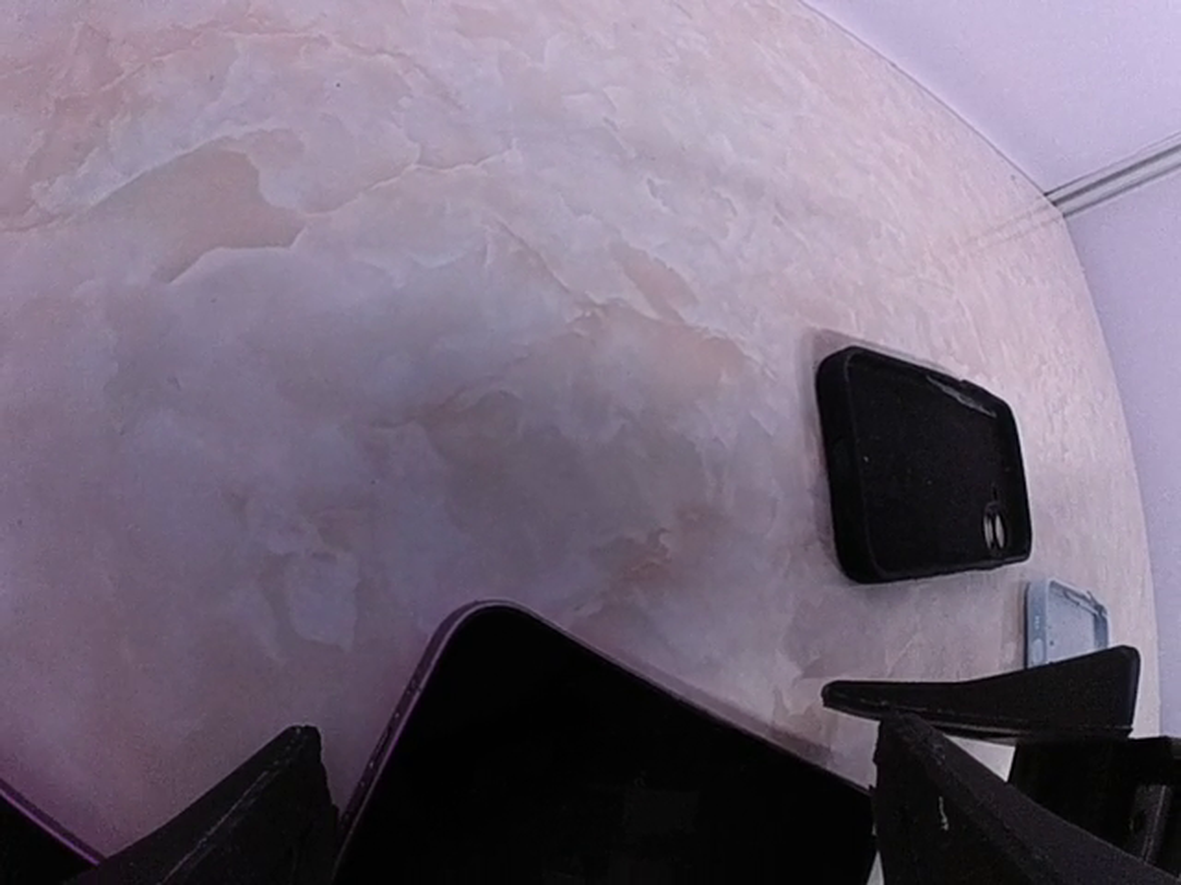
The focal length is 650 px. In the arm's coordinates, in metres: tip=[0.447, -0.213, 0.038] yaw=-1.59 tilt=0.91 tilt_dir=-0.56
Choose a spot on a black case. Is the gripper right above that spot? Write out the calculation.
Black case: pixel (929, 493)
Spot straight below the gripper: (526, 744)
Error right in the picture ≈ 0.157 m
Error up in the picture ≈ 0.062 m
Picture right, in the arm's axes = (cos(yaw), sin(yaw)) = (cos(-1.59), sin(-1.59)) = (-0.019, -1.000)
Picture up, in the arm's axes = (-sin(yaw), cos(yaw)) = (1.000, -0.019)
Move = error right · picture right + error up · picture up = 0.157 · (-0.019, -1.000) + 0.062 · (1.000, -0.019) = (0.059, -0.158) m
Goal = tip + move = (0.447, -0.213) + (0.059, -0.158) = (0.506, -0.371) m
Distance to move = √(0.059² + (-0.158)²) = 0.169 m
Lined up (within 0.02 m)? 0.169 ≥ 0.02, so no
